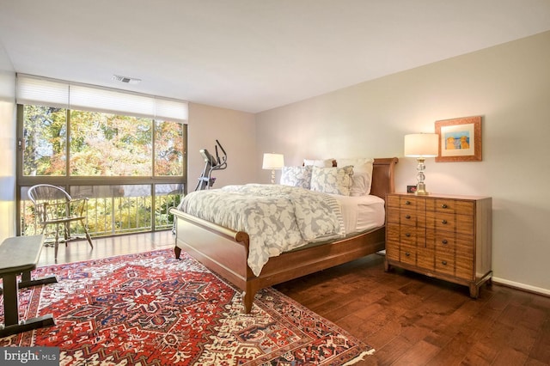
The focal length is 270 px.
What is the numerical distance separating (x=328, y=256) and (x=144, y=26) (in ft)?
9.18

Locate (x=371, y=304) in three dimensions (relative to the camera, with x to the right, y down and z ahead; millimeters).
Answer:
(818, 1029, 2289)

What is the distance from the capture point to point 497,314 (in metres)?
2.13

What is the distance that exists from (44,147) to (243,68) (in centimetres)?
329

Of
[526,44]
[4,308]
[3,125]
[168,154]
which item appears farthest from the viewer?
[168,154]

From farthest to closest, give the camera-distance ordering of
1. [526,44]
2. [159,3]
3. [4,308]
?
[526,44]
[159,3]
[4,308]

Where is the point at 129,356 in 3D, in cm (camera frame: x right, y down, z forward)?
(-85, 102, 159)

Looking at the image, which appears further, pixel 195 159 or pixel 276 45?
pixel 195 159

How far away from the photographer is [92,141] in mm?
4441

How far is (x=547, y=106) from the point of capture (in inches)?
97.0

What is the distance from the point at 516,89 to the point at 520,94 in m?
0.06

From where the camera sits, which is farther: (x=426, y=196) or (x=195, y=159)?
(x=195, y=159)

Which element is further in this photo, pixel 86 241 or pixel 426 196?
pixel 86 241

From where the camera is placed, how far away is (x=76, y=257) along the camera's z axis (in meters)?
3.44

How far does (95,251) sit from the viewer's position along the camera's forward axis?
146 inches

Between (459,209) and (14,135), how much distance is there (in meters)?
5.45

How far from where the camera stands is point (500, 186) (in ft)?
8.99

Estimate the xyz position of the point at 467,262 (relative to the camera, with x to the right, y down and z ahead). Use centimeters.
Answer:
(175, 72, 245)

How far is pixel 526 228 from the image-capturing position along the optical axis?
2.59m

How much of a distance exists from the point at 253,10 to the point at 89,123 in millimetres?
3619

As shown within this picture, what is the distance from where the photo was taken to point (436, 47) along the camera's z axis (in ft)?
9.29

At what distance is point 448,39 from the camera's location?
266cm

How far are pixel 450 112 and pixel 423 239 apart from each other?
58.6 inches
